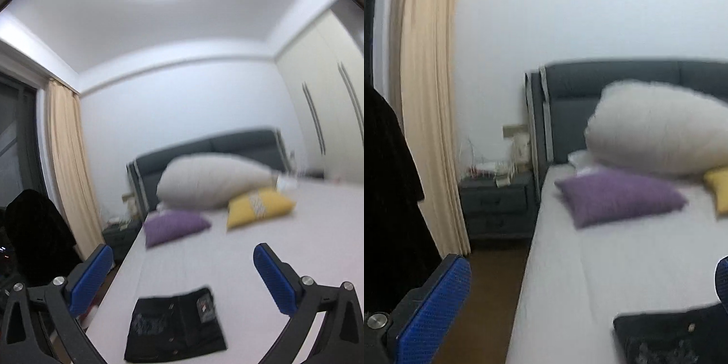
Between the spot at x=698, y=111 and the spot at x=611, y=16, the one closer to the camera is the spot at x=698, y=111.
Looking at the spot at x=597, y=14 and the spot at x=626, y=211, the one further back is the spot at x=597, y=14.
In the real scene, the spot at x=626, y=211 and the spot at x=649, y=190 are separated by 0.15 meters, point to point.
